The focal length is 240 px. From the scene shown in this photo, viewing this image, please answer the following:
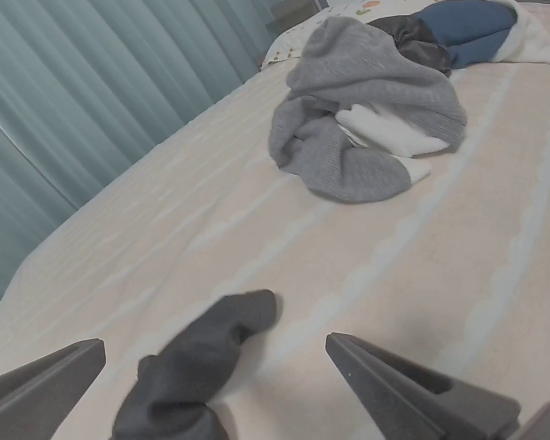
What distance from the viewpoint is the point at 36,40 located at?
2.054ft

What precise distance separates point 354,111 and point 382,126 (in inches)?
1.26

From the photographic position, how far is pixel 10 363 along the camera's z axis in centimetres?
22.3

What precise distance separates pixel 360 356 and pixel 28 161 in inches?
61.07

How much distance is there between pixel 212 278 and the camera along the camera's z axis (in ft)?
0.71

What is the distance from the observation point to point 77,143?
95.2cm

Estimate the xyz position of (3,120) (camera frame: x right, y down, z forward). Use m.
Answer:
(-1.335, -0.539, 0.679)

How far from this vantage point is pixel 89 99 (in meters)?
0.90

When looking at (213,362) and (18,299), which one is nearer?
(213,362)

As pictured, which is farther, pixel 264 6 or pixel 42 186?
pixel 264 6

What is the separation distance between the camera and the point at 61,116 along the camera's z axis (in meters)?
0.85

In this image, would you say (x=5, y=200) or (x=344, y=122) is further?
(x=5, y=200)

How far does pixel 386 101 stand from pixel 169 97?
1.22 metres

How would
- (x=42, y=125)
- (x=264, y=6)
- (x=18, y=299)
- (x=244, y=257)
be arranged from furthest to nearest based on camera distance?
1. (x=264, y=6)
2. (x=42, y=125)
3. (x=18, y=299)
4. (x=244, y=257)

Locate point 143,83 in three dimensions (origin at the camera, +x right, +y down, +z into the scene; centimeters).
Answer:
(-63.1, -71.0, 100.9)

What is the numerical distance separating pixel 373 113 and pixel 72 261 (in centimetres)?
60.9

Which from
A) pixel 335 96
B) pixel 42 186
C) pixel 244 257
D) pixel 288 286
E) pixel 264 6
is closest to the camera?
pixel 288 286

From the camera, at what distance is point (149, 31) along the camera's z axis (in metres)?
0.91

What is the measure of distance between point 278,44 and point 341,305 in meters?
1.06

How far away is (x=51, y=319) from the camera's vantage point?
276mm

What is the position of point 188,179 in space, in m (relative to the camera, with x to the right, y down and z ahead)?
(-0.157, -0.075, 0.423)

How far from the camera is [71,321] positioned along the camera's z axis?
24.9cm

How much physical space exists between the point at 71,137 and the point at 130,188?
30.47 inches
